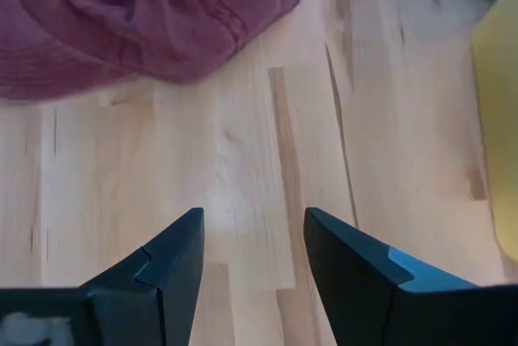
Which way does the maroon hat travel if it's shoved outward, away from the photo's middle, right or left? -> left
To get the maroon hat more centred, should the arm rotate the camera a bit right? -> no
